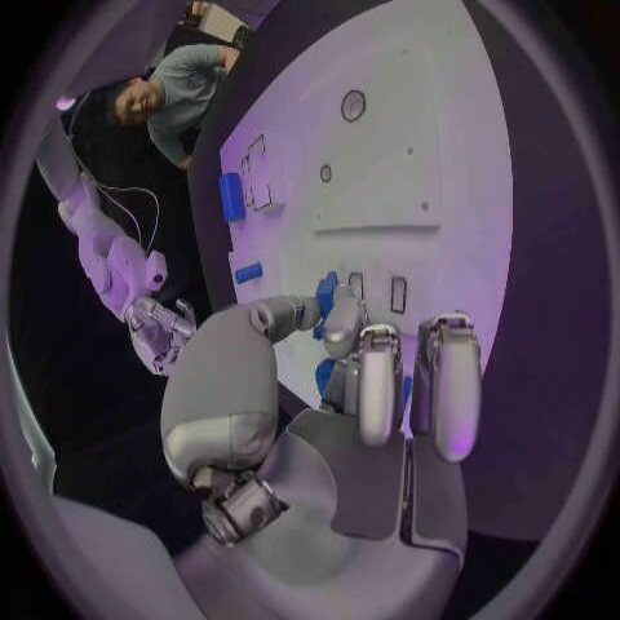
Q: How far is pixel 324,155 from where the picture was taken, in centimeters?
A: 13.0 centimeters
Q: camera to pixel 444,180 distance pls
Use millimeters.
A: 83 millimeters
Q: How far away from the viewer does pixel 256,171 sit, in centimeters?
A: 17.7 centimeters
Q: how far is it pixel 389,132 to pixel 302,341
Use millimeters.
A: 211 millimeters
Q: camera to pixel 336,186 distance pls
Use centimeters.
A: 13.2 centimeters
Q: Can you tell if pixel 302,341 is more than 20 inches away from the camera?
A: no
